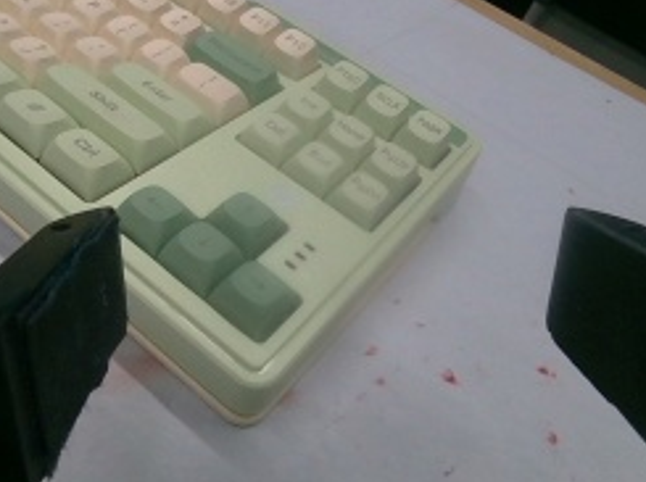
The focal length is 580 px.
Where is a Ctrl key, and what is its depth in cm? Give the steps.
Pixel: (80, 159)
Endpoints: (58, 136), (110, 189)
Size in the image = sqrt((110 - 58)^2 + (189 - 136)^2) = 74 px
True size ≈ 2.2 cm
Depth = focal length * true size / size in the image = 580 * 2.2 / 74 = 17.2 cm
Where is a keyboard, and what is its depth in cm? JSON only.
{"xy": [96, 80], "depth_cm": 19.3}
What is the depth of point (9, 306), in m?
0.066
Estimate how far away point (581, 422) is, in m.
0.192
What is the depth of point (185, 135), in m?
0.191
